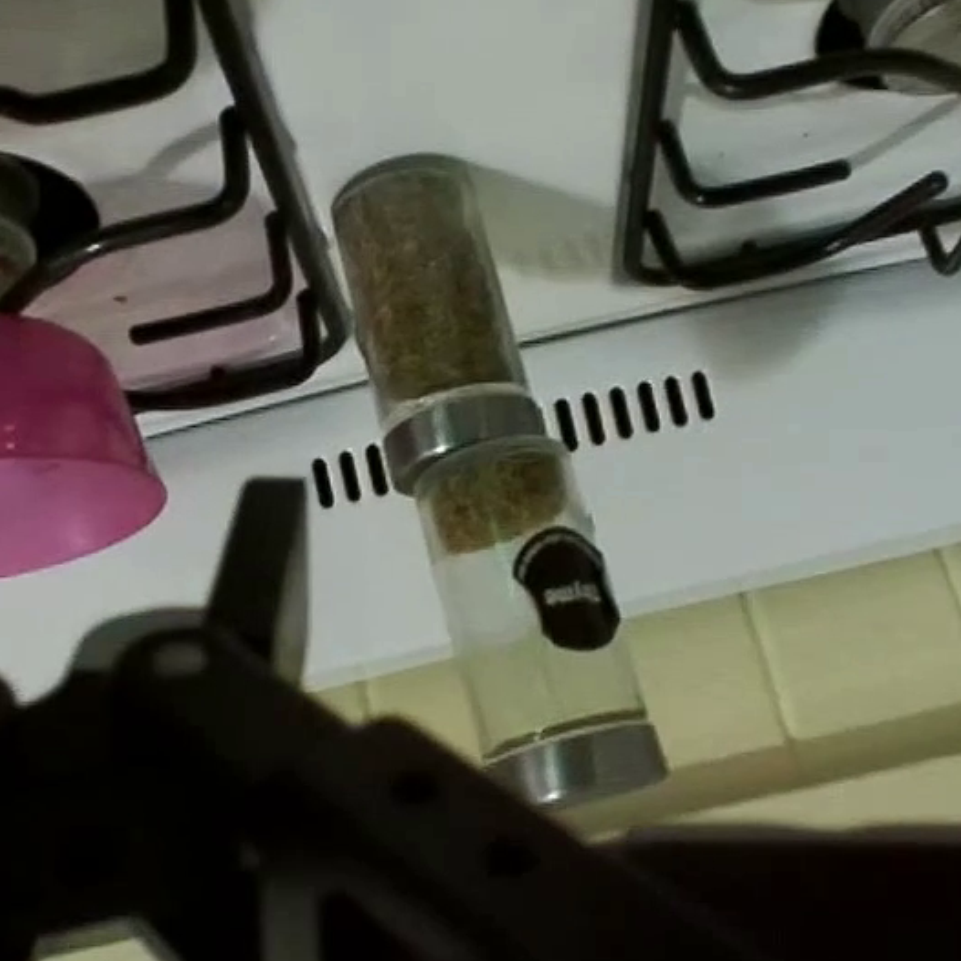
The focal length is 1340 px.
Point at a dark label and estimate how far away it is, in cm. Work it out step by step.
Pixel: (558, 567)
Endpoints: (541, 533), (598, 647)
Apparent span = √((598 - 541)² + (647 - 533)²) = 127 px
Actual span ≈ 3.2 cm
Depth = focal length × actual span / apparent span = 1340 × 3.2 / 127 = 33.8 cm
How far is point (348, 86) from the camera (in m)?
0.379
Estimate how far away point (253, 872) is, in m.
0.098
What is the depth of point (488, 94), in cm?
39.3
